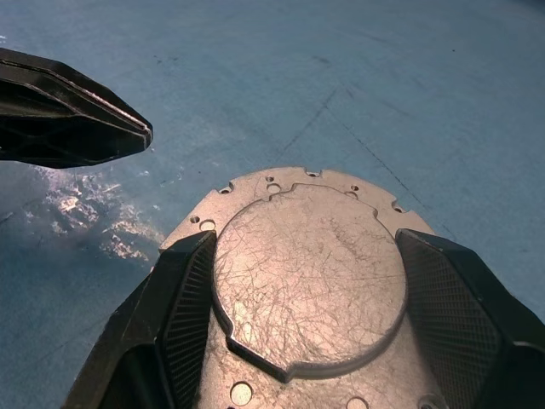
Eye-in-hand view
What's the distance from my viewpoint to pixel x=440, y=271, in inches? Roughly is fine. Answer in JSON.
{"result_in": 3}

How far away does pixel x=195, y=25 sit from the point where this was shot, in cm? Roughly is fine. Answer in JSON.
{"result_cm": 27}

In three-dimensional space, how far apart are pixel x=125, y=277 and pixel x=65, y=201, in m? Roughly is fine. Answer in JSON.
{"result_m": 0.05}

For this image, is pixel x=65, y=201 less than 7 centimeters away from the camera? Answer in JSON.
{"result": false}

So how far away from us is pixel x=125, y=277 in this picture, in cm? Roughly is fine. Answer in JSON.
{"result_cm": 14}

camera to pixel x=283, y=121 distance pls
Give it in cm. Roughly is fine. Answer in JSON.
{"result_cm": 21}

